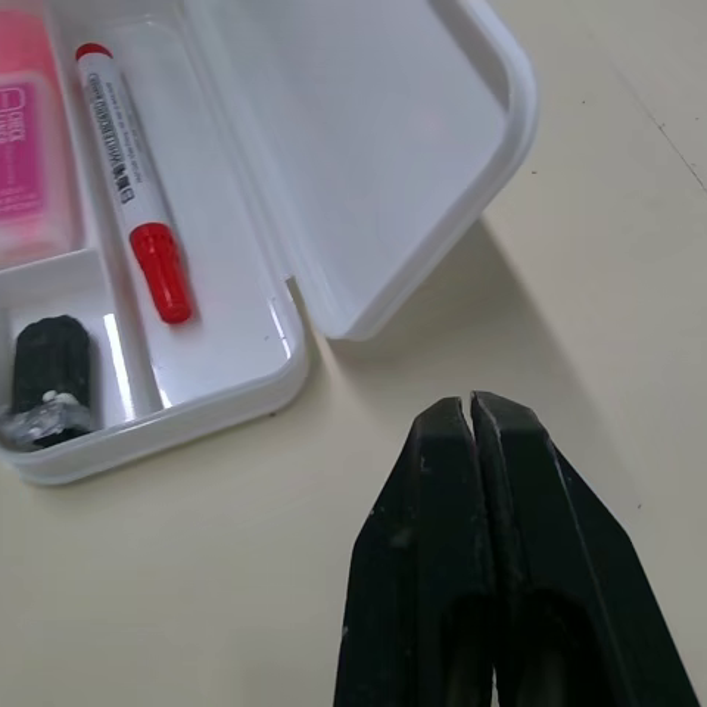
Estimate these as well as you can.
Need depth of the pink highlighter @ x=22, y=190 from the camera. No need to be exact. Roughly 7 in.
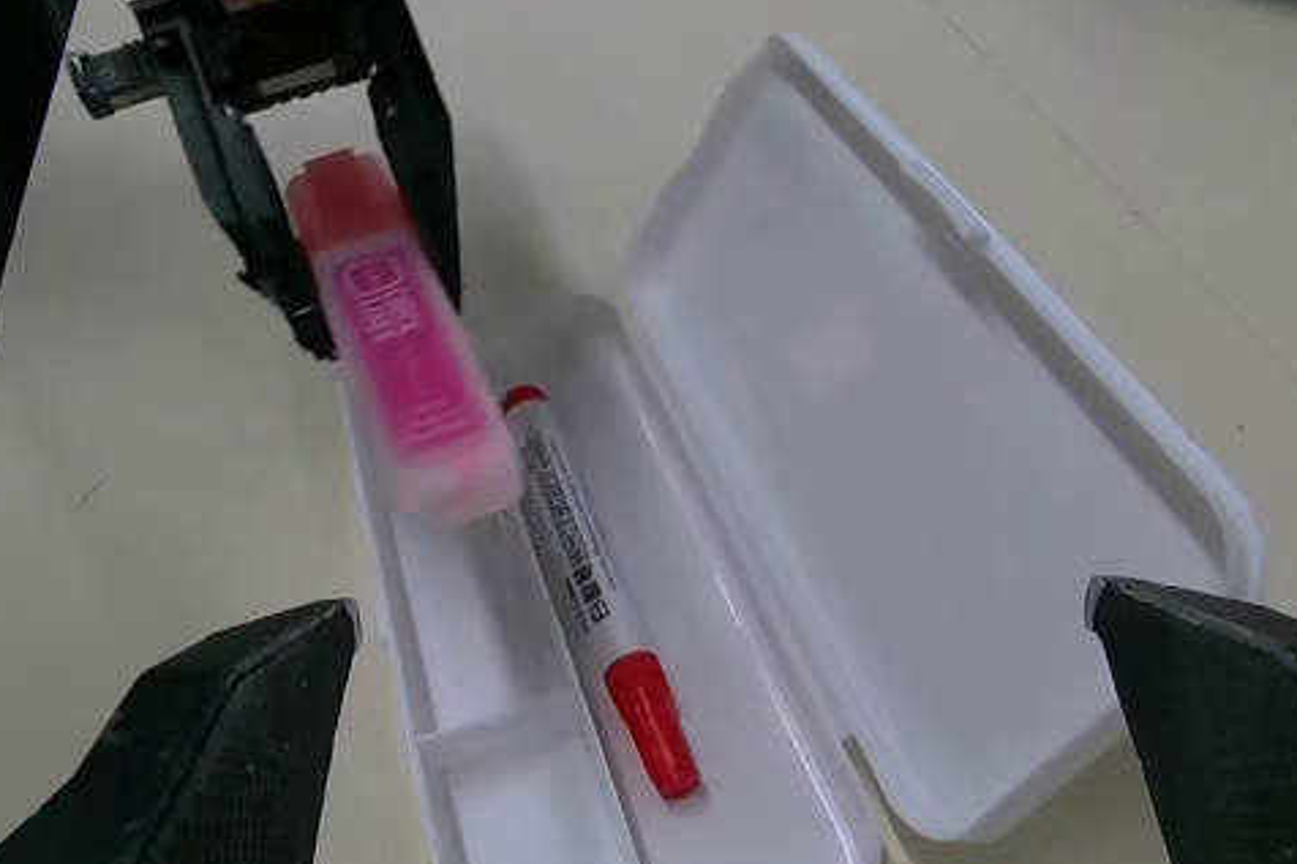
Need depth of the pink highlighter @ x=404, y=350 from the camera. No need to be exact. Roughly 8 in.
